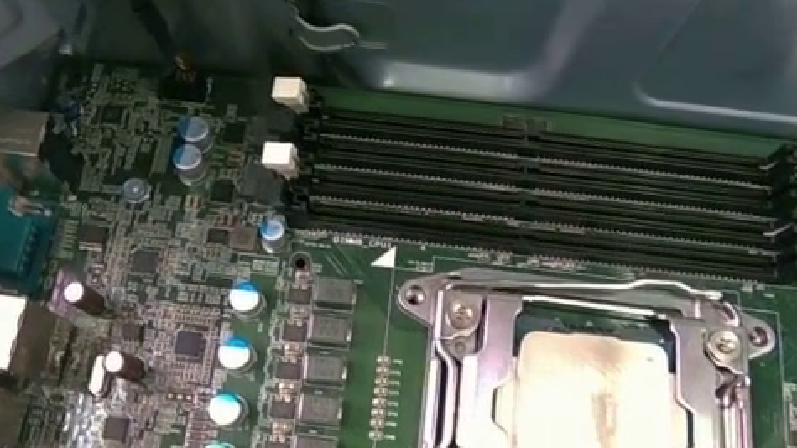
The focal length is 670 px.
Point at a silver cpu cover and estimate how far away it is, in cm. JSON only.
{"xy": [586, 443], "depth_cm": 16.3}
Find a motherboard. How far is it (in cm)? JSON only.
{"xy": [257, 401], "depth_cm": 17.2}
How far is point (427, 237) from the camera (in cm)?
18.6
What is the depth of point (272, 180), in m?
0.17
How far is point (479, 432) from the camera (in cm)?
16.5
